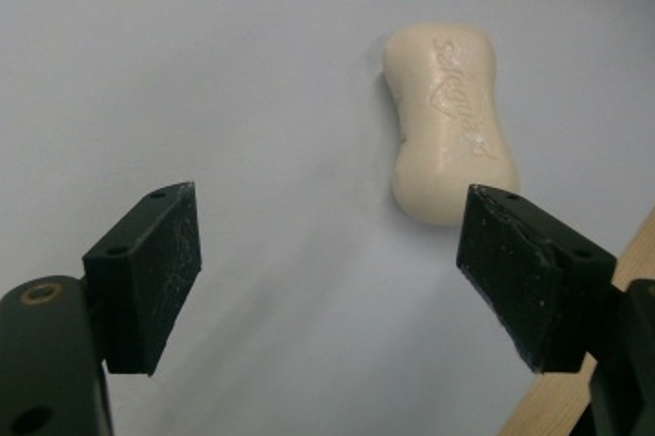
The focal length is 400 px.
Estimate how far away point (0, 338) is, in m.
0.062
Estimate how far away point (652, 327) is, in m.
0.062
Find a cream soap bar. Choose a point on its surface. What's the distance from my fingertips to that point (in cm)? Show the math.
Where the fingertips would meet: pixel (322, 201), depth ≈ 10.8 cm
Cream soap bar: pixel (449, 117), depth ≈ 15.7 cm
Ahead = object depth - fingertip depth = 15.7 - 10.8 = 4.9 cm
Right of the fingertips ≈ 5.3 cm
Down from the fingertips ≈ -3.6 cm
Total distance = sqrt(ahead^2 + right^2 + down^2) = sqrt(4.9^2 + 5.3^2 + (-3.6)^2) = 8.1 cm
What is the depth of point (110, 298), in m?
0.074
